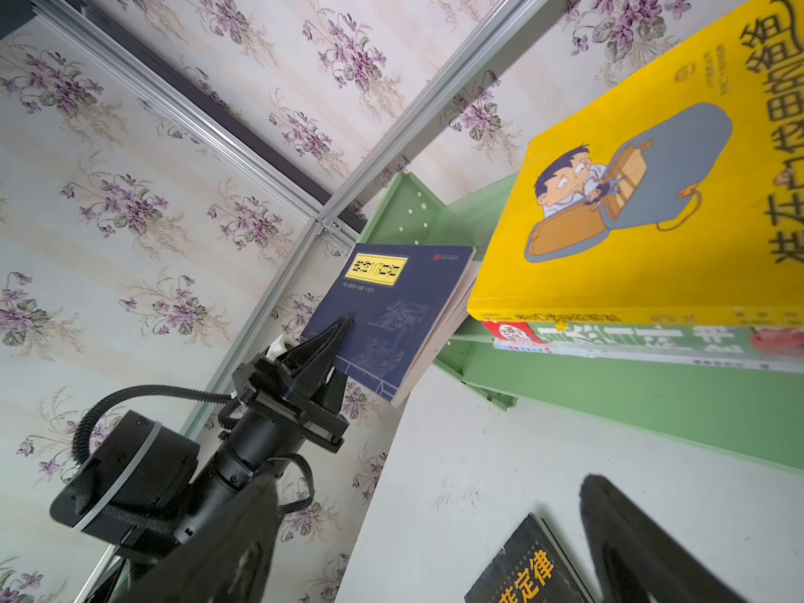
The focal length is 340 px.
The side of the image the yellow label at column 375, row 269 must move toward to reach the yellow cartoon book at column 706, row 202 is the right.
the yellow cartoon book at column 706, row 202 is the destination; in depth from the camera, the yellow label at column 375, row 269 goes closer
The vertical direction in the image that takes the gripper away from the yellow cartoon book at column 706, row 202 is down.
